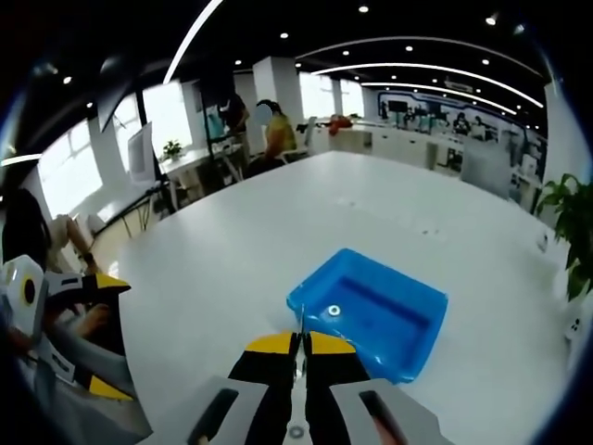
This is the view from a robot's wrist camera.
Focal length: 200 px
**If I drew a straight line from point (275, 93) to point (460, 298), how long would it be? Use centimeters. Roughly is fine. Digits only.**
425

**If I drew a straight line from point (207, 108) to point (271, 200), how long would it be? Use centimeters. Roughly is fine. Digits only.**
146

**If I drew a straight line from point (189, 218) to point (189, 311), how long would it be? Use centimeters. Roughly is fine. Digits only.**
37

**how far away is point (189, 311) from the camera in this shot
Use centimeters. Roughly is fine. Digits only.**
27

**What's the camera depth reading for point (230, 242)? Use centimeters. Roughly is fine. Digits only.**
41

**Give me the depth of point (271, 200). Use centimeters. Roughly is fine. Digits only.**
56

